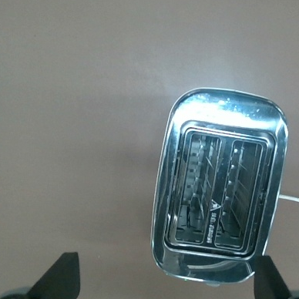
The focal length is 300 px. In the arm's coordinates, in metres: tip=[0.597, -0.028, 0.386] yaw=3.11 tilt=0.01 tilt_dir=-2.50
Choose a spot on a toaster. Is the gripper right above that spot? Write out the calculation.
Toaster: pixel (219, 198)
Going straight down, the gripper lands at: (177, 183)
Offset right in the picture ≈ 0.053 m
Offset up in the picture ≈ -0.021 m
Picture right, in the arm's axes = (cos(yaw), sin(yaw)) = (cos(3.11), sin(3.11)) = (-1.000, 0.032)
Picture up, in the arm's axes = (-sin(yaw), cos(yaw)) = (-0.032, -1.000)
Move = offset right · picture right + offset up · picture up = 0.053 · (-1.000, 0.032) + (-0.021) · (-0.032, -1.000) = (-0.052, 0.023) m
Target = tip + move = (0.597, -0.028) + (-0.052, 0.023) = (0.545, -0.005) m
Length of the move = √((-0.052)² + 0.023²) = 0.057 m
Lined up (within 0.02 m)? 0.057 ≥ 0.02, so no
